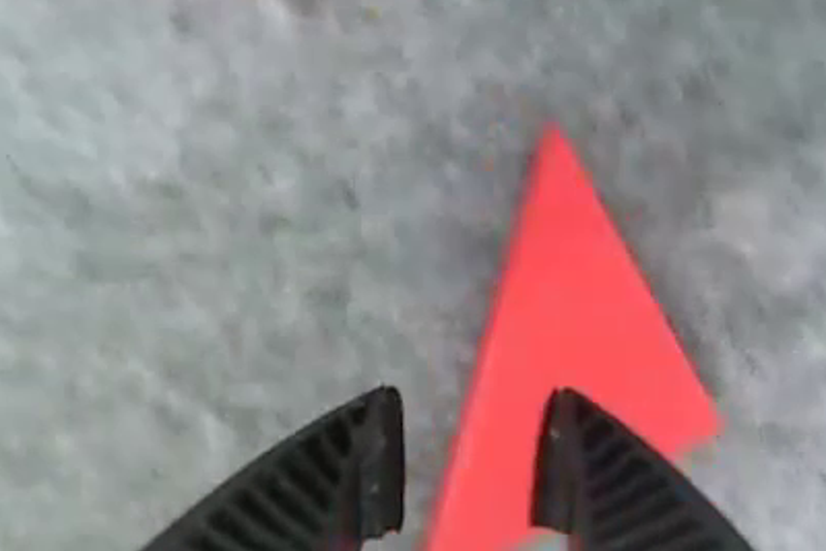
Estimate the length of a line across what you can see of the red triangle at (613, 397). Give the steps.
True size ≈ 5.1 cm
Edges: (478, 360), (719, 427)
Apparent size = sqrt((719 - 478)^2 + (427 - 360)^2) = 250 px
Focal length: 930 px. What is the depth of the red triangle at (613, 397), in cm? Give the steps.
Depth = focal length * true size / apparent size = 930 * 5.1 / 250 = 19.0 cm
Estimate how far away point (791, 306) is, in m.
0.185
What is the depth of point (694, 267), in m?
0.181
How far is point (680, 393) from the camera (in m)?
0.184
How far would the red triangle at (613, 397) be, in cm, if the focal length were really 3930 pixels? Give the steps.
Depth = focal length * true size / apparent size = 3930 * 5.1 / 250 = 80.2 cm
